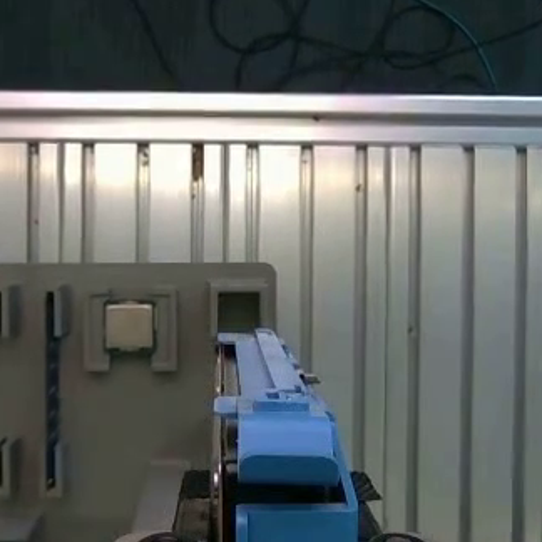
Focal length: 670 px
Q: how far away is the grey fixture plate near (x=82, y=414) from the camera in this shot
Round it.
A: 47 cm.
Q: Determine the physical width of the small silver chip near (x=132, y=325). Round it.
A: 4 cm.
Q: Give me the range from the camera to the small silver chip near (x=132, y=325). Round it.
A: 46 cm.
